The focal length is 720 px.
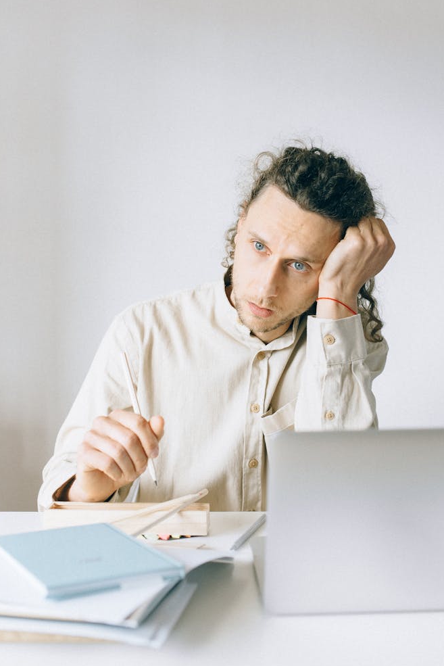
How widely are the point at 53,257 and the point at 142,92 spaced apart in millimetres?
605

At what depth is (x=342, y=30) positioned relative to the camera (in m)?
2.36

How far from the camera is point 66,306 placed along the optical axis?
232cm

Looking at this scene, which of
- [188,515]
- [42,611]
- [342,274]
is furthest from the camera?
[342,274]

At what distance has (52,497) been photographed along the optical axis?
3.60ft

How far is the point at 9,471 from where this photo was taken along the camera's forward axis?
2.34 meters

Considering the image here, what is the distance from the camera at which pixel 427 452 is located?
2.17 ft

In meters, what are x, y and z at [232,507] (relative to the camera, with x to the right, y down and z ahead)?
(0.02, 0.33, 1.36)

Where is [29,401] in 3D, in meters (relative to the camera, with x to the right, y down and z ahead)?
(-0.62, 0.22, 2.33)

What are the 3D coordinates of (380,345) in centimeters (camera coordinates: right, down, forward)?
(35, 3, 157)

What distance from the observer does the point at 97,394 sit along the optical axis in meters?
1.36

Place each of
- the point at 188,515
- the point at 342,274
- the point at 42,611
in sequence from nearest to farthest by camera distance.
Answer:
1. the point at 42,611
2. the point at 188,515
3. the point at 342,274

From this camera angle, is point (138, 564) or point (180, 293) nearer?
point (138, 564)

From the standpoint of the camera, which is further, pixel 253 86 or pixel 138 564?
pixel 253 86

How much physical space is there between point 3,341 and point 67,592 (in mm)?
1808

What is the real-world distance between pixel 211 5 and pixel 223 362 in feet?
4.73

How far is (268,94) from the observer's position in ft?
7.72

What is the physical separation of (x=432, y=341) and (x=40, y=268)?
1.33 metres

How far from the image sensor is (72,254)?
2304 millimetres

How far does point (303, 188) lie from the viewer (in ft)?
4.65

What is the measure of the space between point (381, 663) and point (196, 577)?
0.23m

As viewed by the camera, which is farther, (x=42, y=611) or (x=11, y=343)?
(x=11, y=343)

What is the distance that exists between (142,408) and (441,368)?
4.55ft
